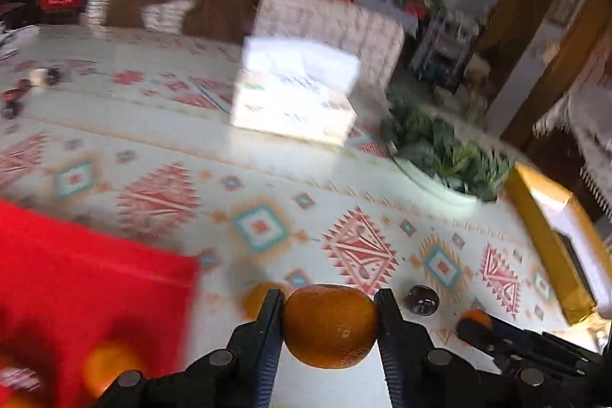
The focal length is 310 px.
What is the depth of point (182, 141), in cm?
29.4
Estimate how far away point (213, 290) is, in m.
0.20
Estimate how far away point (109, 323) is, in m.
0.15
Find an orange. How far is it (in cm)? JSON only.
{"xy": [330, 322], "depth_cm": 9.9}
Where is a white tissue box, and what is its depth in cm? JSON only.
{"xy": [301, 108], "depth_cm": 32.9}
